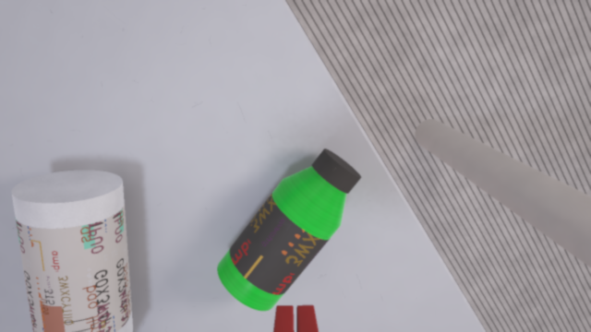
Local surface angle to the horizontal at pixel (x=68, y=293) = 13°
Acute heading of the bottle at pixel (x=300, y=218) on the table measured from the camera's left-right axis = 54°
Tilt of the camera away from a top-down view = 17°
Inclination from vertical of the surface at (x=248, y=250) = 42°
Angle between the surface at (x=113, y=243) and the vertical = 22°
